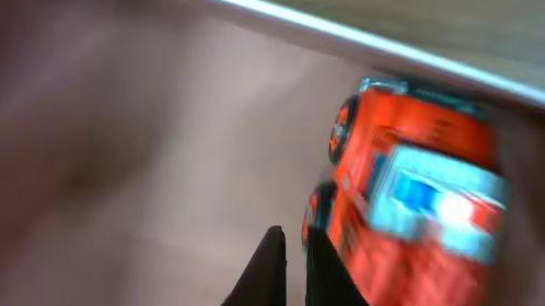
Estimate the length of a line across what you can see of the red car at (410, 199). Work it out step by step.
Real size ≈ 5.7 cm
Edges: (330, 180), (499, 221)
Size in the image = √((499 - 330)² + (221 - 180)²) = 174 px
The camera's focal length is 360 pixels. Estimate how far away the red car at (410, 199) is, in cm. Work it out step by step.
Depth = focal length × real size / size in the image = 360 × 5.7 / 174 = 11.8 cm
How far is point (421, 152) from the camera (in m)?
0.113
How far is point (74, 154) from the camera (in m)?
0.177
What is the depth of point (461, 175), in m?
0.111
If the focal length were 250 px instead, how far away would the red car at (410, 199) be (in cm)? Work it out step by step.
Depth = focal length × real size / size in the image = 250 × 5.7 / 174 = 8.2 cm
